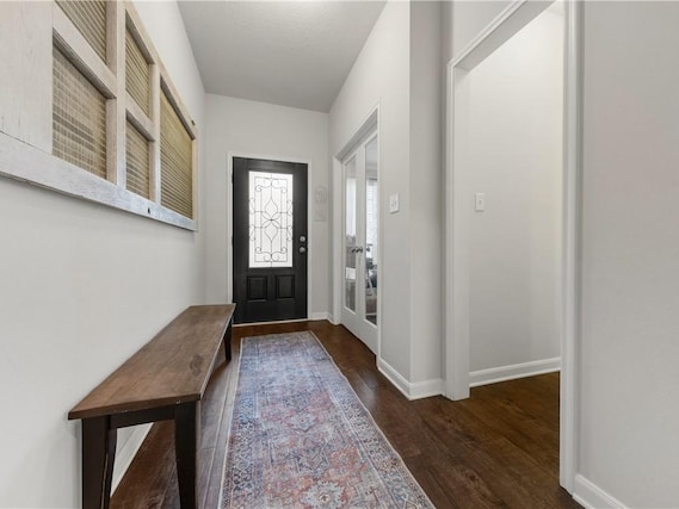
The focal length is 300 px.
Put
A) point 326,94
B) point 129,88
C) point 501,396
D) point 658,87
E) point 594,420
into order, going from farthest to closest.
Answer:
point 326,94
point 501,396
point 129,88
point 594,420
point 658,87

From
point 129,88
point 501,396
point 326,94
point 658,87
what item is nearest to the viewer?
point 658,87

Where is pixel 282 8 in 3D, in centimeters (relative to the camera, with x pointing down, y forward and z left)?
(-178, 219, 41)

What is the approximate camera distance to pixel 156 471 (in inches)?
49.8

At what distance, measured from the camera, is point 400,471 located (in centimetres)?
122

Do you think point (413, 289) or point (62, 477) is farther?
point (413, 289)

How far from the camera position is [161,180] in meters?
1.84

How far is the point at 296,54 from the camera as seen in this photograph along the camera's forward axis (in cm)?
270

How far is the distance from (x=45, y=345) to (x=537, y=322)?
2582mm

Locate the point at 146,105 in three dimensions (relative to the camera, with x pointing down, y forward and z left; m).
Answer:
(-0.78, 1.60, 1.00)

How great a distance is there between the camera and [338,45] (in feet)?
8.47

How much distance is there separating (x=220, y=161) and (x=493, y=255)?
9.84 ft

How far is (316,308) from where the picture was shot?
3.81 m

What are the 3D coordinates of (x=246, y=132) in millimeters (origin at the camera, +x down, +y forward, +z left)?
(-1418, 3546, 1078)

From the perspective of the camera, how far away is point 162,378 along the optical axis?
1.10 meters

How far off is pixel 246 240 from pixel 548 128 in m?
3.06

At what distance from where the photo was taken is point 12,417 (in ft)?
2.32

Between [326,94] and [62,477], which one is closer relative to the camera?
[62,477]

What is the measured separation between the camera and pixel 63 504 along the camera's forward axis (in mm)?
890

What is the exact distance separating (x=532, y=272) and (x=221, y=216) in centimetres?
311

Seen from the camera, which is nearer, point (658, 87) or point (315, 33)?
point (658, 87)

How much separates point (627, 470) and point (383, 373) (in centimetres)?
138

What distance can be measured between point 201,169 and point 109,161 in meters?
2.13
